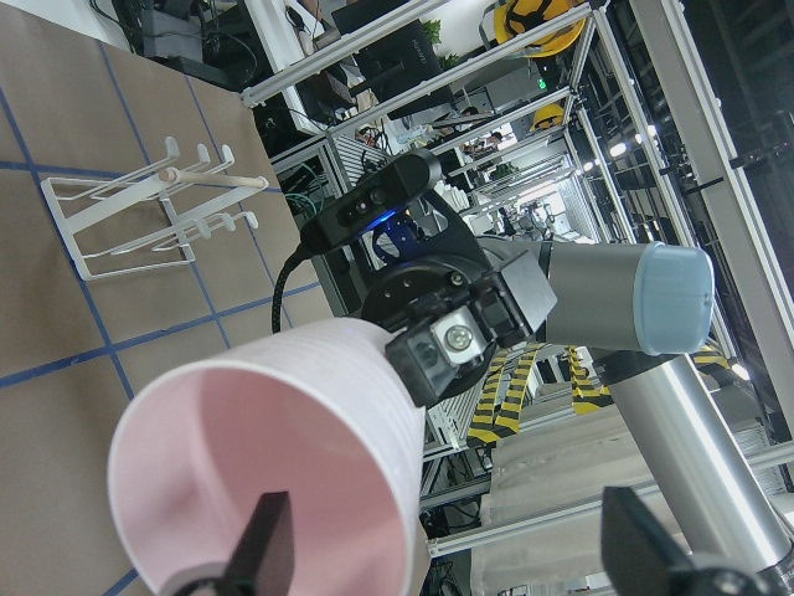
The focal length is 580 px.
<question>Operator question: is the pink IKEA cup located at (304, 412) on the right of the gripper? Write 1 for yes and 0 for no.</question>
<answer>0</answer>
<question>Along the approach direction, how far must the gripper still advance to reach the pink IKEA cup?</question>
<answer>Approx. 5.2 cm.</answer>
<question>In the wrist camera, up or down from the end effector centerline, how far is the pink IKEA cup?</question>
<answer>Shift 1.0 cm up to line up.</answer>
